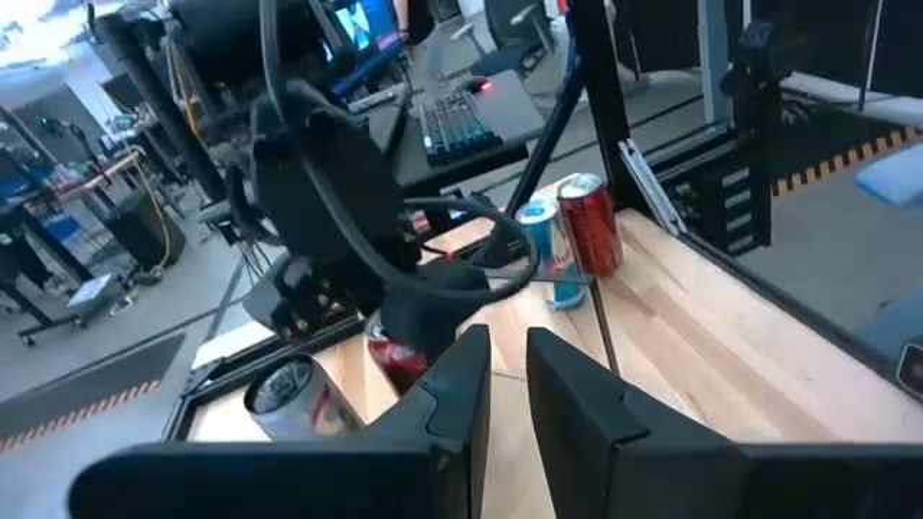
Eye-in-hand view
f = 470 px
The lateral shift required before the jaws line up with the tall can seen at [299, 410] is 122 millimeters left.
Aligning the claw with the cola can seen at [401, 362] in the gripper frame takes 57 millimeters left and 128 millimeters down.
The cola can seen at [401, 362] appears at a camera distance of 340 millimeters.
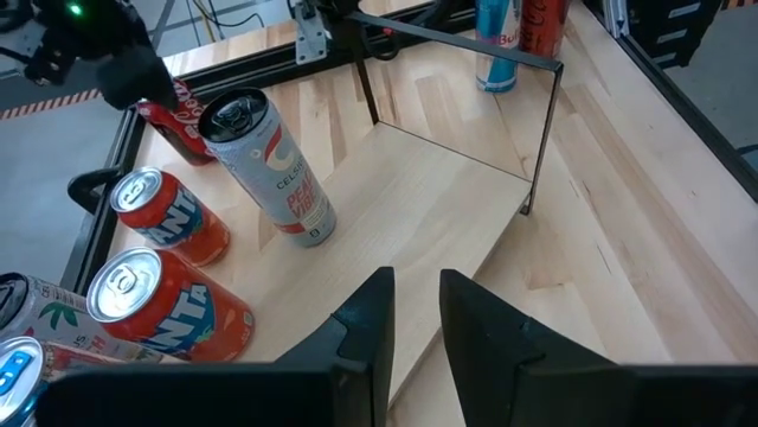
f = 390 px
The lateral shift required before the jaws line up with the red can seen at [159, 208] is 226 millimeters left.
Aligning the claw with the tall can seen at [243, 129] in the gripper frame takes 108 millimeters left and 21 millimeters up.
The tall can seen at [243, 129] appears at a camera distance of 268 millimeters.
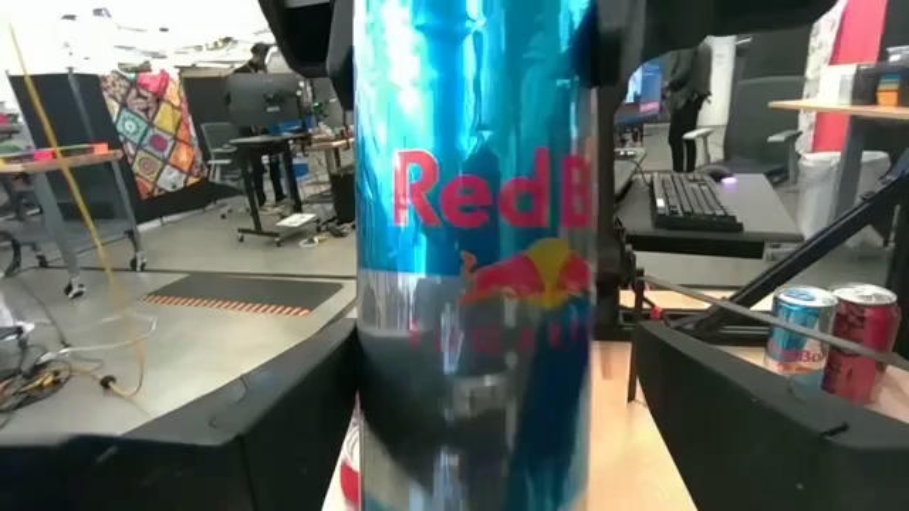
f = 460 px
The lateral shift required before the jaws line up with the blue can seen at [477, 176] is 7 millimeters left.
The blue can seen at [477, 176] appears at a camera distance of 83 millimeters.
